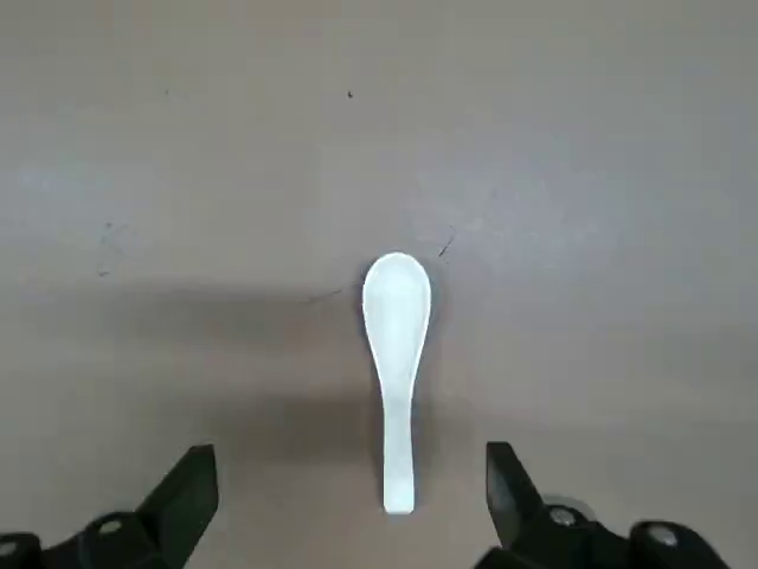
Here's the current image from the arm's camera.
Distance from the fingertips to the white spoon at (396,287): 10 centimeters.
